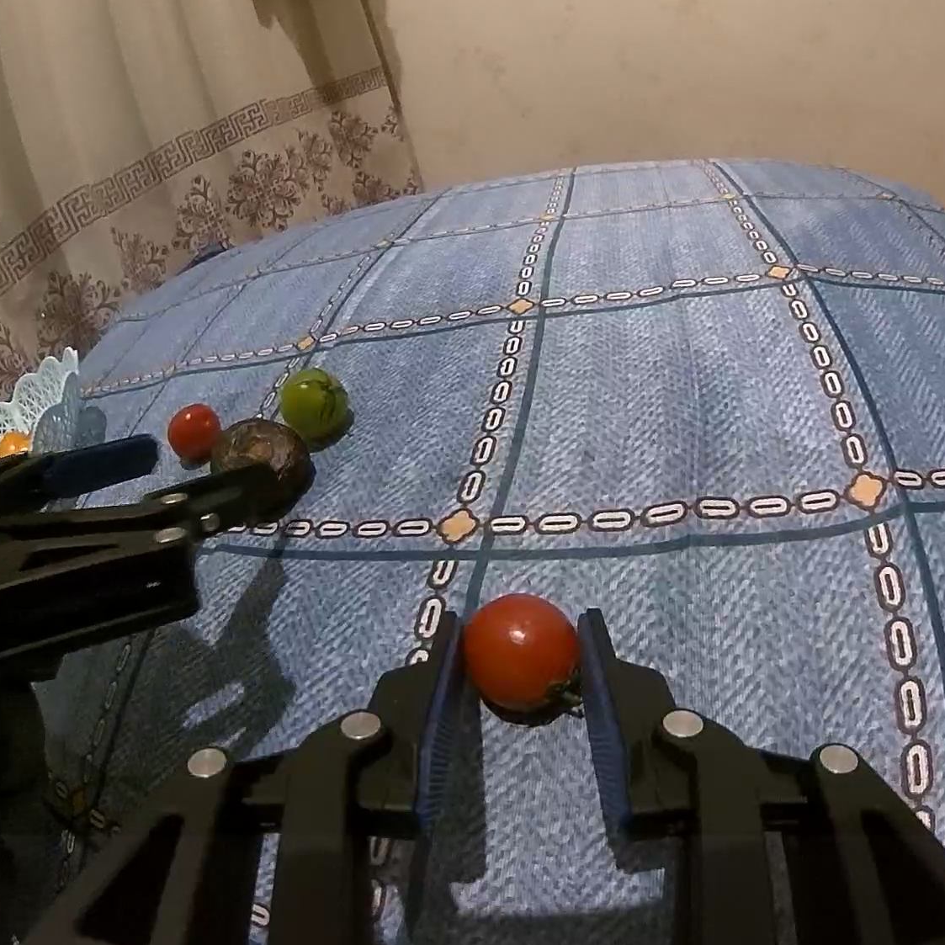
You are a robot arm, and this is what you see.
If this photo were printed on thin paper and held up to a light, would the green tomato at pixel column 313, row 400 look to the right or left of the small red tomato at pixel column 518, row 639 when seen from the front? Left.
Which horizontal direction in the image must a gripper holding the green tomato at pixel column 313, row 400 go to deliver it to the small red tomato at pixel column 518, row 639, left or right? Right.
